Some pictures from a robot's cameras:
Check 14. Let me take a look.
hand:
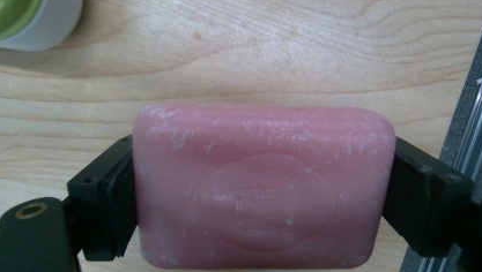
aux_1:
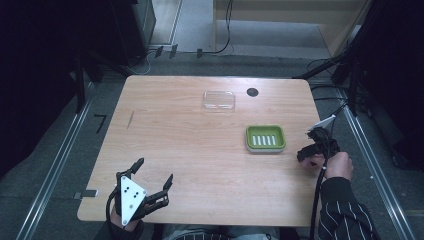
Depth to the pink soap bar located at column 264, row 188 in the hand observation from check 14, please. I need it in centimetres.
6.7 centimeters
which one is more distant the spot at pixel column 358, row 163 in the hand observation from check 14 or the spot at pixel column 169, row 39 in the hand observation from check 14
The spot at pixel column 169, row 39 in the hand observation from check 14
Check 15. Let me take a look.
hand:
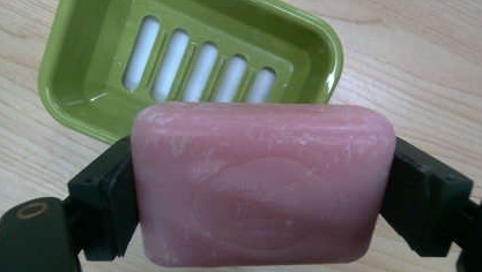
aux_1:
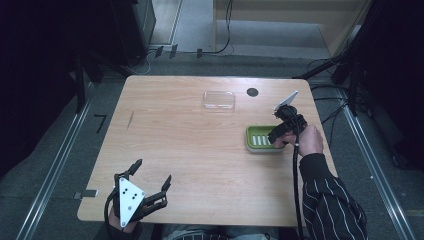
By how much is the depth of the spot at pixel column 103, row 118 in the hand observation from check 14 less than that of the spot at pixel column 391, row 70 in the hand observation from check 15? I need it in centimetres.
3.4 centimeters
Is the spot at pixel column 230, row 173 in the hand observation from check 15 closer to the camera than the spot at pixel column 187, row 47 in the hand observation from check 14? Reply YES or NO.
YES
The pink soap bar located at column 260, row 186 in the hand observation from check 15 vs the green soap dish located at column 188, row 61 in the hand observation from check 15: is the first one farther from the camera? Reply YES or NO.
NO
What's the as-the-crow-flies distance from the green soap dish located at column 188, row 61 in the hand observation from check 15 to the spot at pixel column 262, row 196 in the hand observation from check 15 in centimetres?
9.7 centimeters
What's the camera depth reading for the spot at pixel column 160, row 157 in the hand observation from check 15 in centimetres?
6.4 centimeters
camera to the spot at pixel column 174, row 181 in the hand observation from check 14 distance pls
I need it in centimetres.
6.8 centimeters
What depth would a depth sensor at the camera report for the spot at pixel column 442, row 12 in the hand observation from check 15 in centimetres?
14.1 centimeters
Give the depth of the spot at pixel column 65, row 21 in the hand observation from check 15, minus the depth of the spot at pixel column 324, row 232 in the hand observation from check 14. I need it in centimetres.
3.7 centimeters
